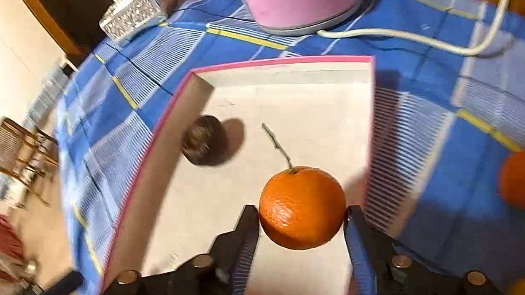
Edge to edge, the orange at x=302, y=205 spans 1.5 in.
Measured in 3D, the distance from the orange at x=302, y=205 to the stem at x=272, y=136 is 4.2 in.
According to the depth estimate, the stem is 8.2 in from the camera.
